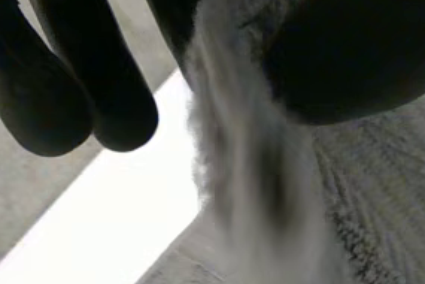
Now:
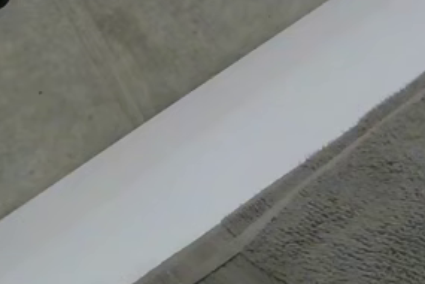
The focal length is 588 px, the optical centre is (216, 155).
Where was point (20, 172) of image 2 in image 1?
[49, 168]
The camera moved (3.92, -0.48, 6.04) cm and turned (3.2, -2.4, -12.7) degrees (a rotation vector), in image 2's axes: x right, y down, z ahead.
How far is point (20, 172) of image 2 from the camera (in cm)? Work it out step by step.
Match in image 1: (49, 168)
Lens distortion: small
Corrected for the turn = (49, 168) rotated by (-3.2, 2.4, 12.7) degrees = (73, 166)
Disparity in x = 73 - 20 = 53 px
Pixels from centre = 73 - 216 = -143 px
Depth = (focal length * move right - pixels from centre * move ahead) / disparity = (588 * 3.92 - (-143) * 6.04) / 53 = (2304.96 - (-863.72)) / 53 = 3168.68 / 53 = 59.8 cm
